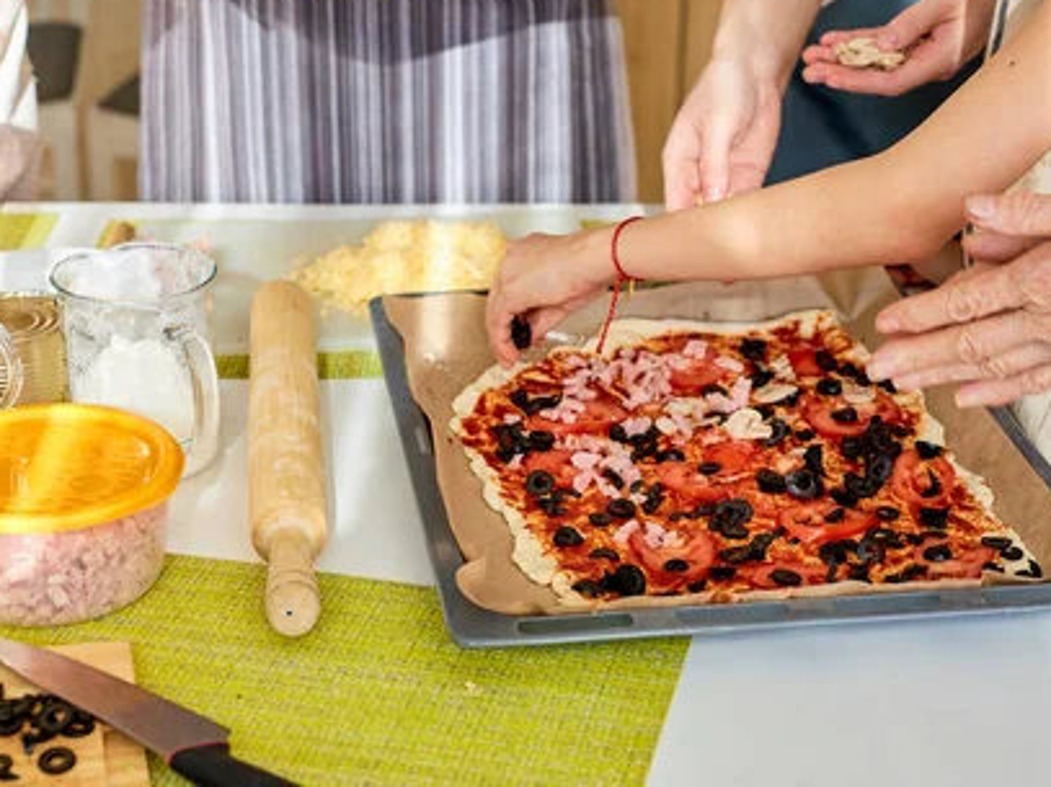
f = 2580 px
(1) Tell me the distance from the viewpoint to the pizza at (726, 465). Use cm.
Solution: Its depth is about 155.1 centimeters.
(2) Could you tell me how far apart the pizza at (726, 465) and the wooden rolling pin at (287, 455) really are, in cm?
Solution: I'd say 26.5 centimeters.
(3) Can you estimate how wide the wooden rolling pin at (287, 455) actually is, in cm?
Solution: Maybe 4.2 centimeters.
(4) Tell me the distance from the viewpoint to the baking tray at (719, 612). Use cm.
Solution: I'd say 137.4 centimeters.
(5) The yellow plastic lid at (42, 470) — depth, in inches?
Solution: I'd estimate 54.7 inches.
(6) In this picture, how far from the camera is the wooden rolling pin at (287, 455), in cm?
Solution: It's 149.3 centimeters away.
